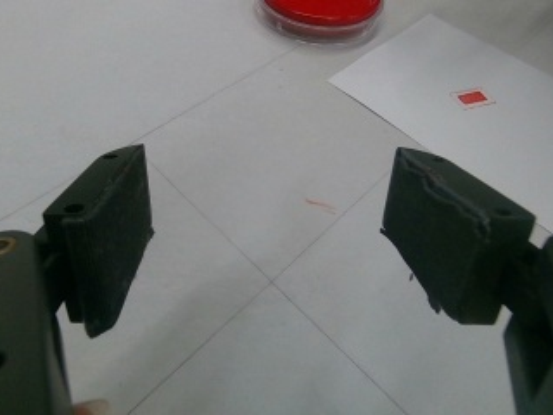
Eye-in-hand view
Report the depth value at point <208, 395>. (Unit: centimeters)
11.9 cm
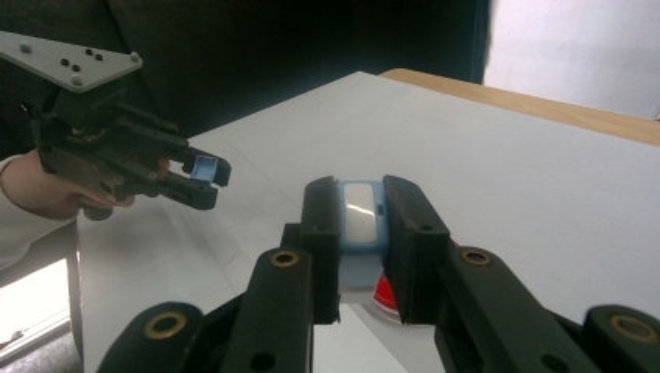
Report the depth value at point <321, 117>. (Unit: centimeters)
49.7 cm
